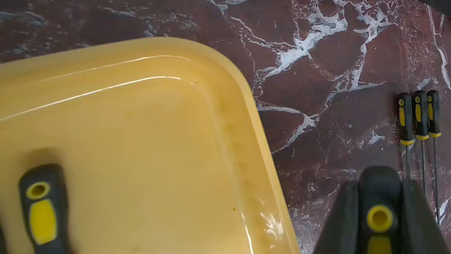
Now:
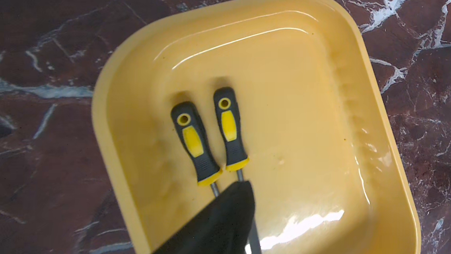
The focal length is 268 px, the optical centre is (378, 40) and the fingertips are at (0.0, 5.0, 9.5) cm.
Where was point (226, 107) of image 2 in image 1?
[40, 195]
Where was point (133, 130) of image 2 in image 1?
out of view
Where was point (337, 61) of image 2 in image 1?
[226, 116]
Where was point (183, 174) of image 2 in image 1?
out of view
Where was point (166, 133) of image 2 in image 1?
out of view
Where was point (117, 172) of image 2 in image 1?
out of view
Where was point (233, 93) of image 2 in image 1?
[59, 173]
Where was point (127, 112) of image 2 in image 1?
out of view
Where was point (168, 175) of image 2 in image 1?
out of view
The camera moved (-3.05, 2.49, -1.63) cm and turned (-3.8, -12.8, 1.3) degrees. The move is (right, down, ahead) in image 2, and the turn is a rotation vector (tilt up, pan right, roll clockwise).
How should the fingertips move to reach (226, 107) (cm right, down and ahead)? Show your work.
Match in image 1: (40, 195)
Lens distortion: small
Corrected for the turn = (40, 195) rotated by (3.8, 12.8, -1.3) degrees = (172, 150)
Disparity in x = 172 - 226 = -54 px
Pixels from centre = 172 - 378 = -206 px
Depth = (focal length × move right - pixels from centre × move ahead) / disparity = (268 × (-3.05) - (-206) × (-1.63)) / (-54) = (-817.4 - 335.78) / (-54) = -1153.18 / (-54) = 21.4 cm
Right of the camera ≈ -12.3 cm
Down from the camera ≈ 5.0 cm
From the fingertips = (right, down, depth) - fingertips = (-12.3, 5.0, 21.4) - (0.0, 5.0, 9.5) = (-12.3, 0.0, 11.9) cm
Would the fingertips close on that exact spot? no
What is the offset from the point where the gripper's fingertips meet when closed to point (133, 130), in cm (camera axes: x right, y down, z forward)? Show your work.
Match in image 1: out of view, so can't triangulate
Depth ≈ 16.5 cm
Right of the camera ≈ -15.2 cm
Down from the camera ≈ 5.2 cm
From the fingertips = (right, down, depth) - fingertips = (-15.2, 5.2, 16.5) - (0.0, 5.0, 9.5) = (-15.2, 0.2, 7.0) cm
Would the fingertips close on that exact spot? no
